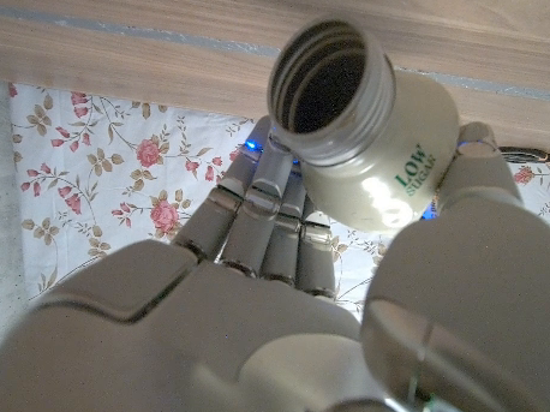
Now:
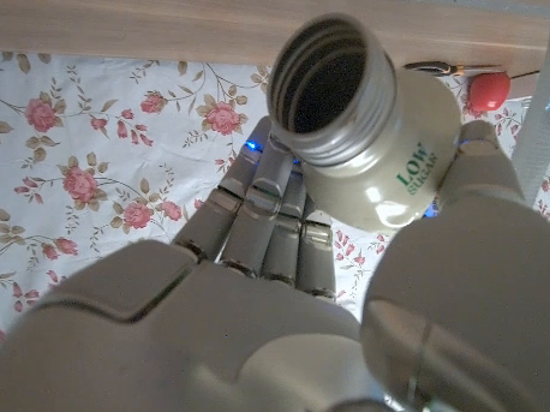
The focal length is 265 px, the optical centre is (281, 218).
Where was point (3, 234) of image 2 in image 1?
[92, 248]
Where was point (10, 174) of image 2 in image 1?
[112, 198]
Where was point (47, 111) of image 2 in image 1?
[153, 150]
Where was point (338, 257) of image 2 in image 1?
hidden
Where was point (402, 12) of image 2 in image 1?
[509, 104]
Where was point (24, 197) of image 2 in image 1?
[117, 219]
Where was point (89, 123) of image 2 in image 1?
[184, 164]
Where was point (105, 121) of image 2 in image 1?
[197, 165]
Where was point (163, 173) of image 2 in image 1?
hidden
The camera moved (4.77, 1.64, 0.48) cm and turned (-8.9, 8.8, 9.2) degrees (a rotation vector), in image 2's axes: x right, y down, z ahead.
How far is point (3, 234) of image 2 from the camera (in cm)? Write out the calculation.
Match in image 1: (92, 248)
Lens distortion: small
With the camera's turn undone = (92, 248) rotated by (8.9, -8.8, -9.2) degrees = (32, 245)
Parallax in x = 32 − 3 = 29 px
Pixels from centre = 32 − 281 = -249 px
Depth = (focal length × move right − pixels from centre × move ahead) / parallax = (265 × 4.77 − (-249) × 0.48) / 29 = (1264.05 − (-119.52)) / 29 = 1383.57 / 29 = 47.7 cm
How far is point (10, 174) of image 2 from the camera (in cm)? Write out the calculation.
Match in image 1: (112, 198)
Lens distortion: small
With the camera's turn undone = (112, 198) rotated by (8.9, -8.8, -9.2) degrees = (40, 186)
Parallax in x = 40 − 10 = 30 px
Pixels from centre = 40 − 281 = -241 px
Depth = (focal length × move right − pixels from centre × move ahead) / parallax = (265 × 4.77 − (-241) × 0.48) / 30 = (1264.05 − (-115.68)) / 30 = 1379.73 / 30 = 46.0 cm
